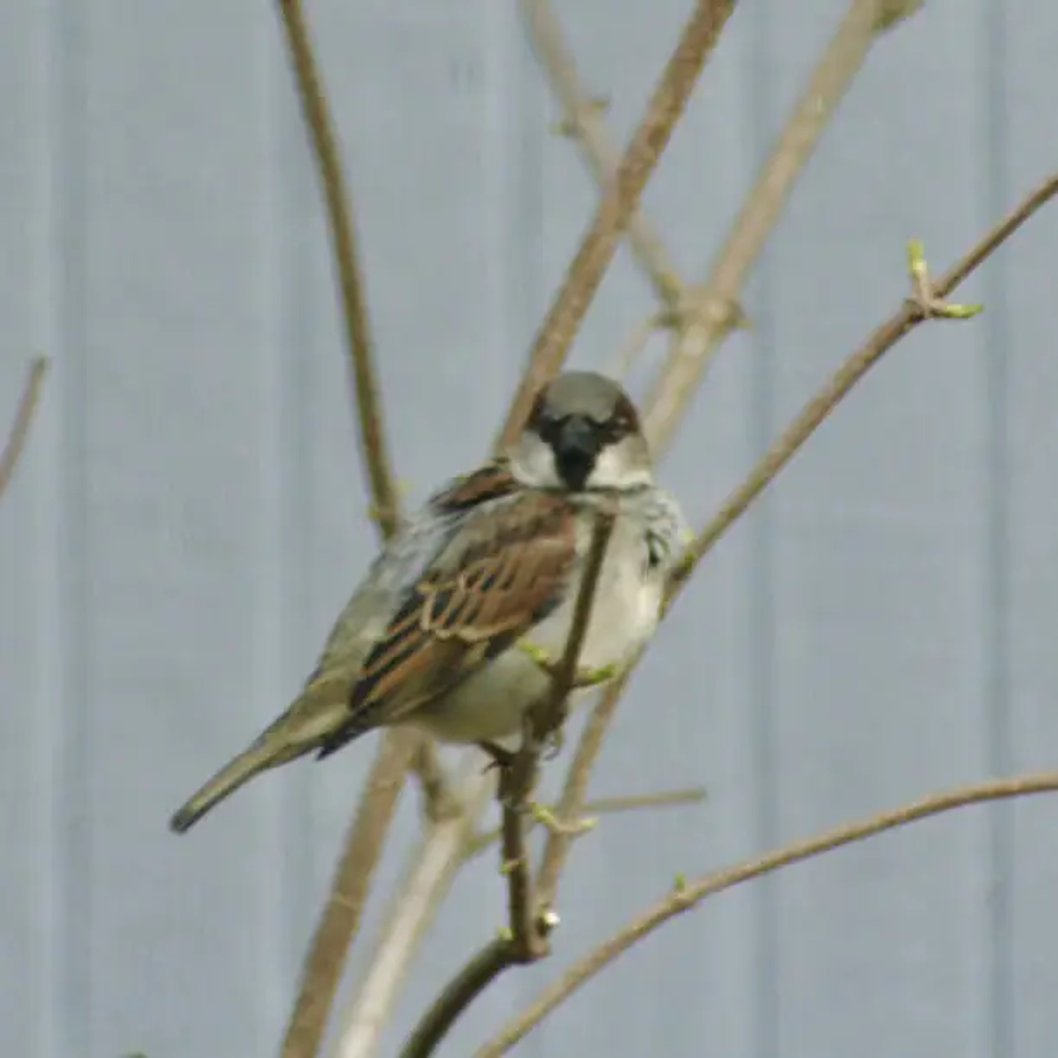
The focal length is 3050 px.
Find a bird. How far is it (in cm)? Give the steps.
Location: (491, 593)
Opposite edges: (180, 832), (647, 453)
Apparent span = √((647 - 180)² + (832 - 453)²) = 601 px
Real span ≈ 13.4 cm
Depth = focal length × real span / apparent span = 3050 × 13.4 / 601 = 68.0 cm
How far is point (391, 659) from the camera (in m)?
0.677
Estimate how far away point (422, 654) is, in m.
0.676
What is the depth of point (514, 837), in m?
0.556
